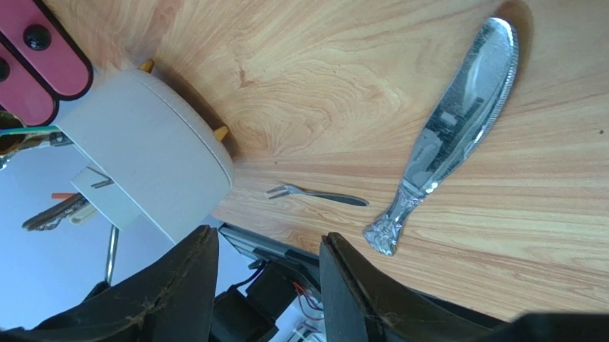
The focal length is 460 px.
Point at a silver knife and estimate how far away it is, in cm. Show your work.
Location: (449, 134)
Edges: (424, 126), (471, 153)
Size in pixels = sqrt((471 - 424)**2 + (153 - 126)**2) = 54 px
Real size ~ 2.0 cm
Depth = focal length * real size / size in pixels = 460 * 2.0 / 54 = 17.0 cm
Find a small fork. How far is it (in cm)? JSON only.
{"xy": [316, 194], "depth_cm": 34.6}
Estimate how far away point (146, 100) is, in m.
0.352
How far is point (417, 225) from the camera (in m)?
0.263
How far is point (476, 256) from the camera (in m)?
0.238
